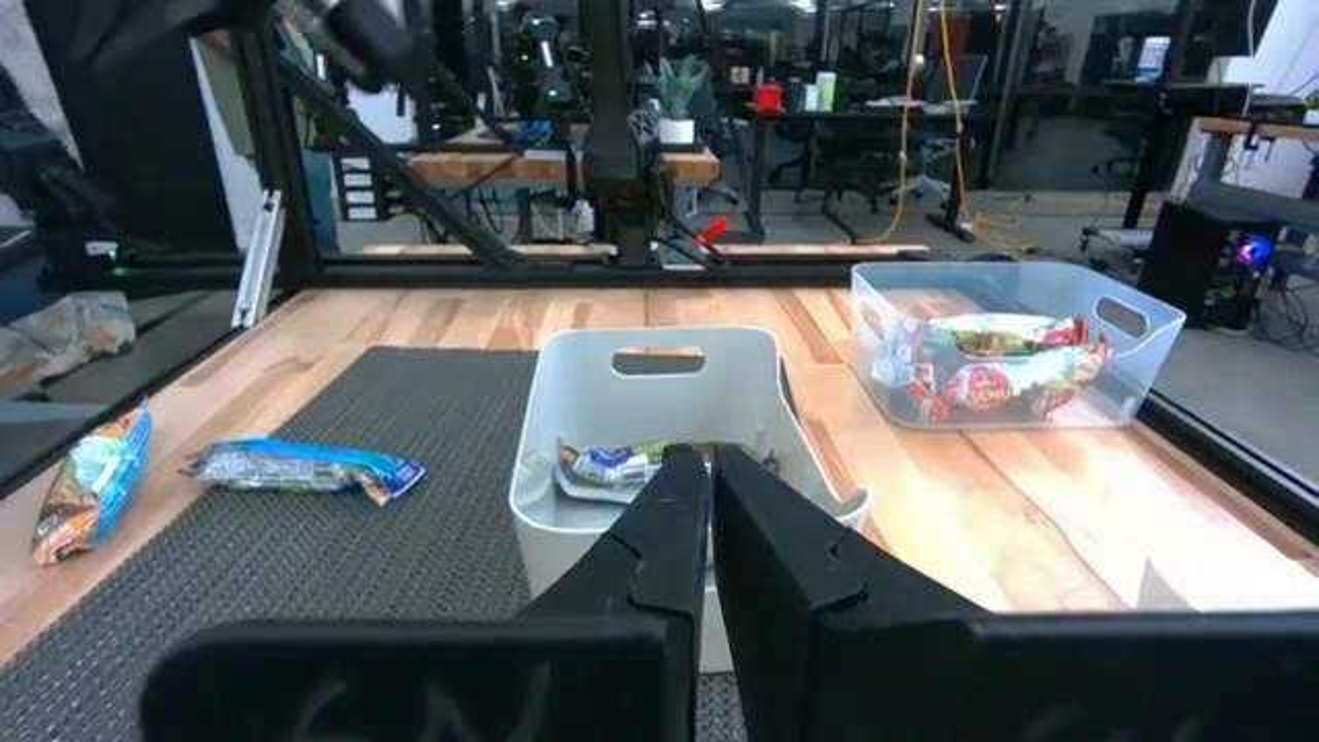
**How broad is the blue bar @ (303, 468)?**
about 2.8 cm

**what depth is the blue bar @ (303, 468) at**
about 38.0 cm

